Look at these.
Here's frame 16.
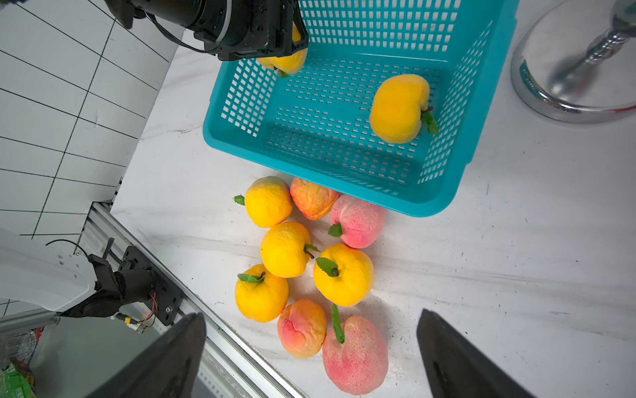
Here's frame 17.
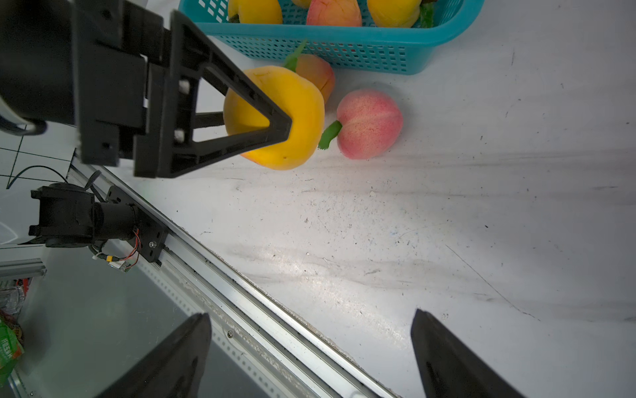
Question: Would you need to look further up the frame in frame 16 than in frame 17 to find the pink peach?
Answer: no

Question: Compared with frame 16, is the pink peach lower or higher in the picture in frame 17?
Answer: higher

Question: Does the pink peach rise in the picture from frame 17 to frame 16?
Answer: no

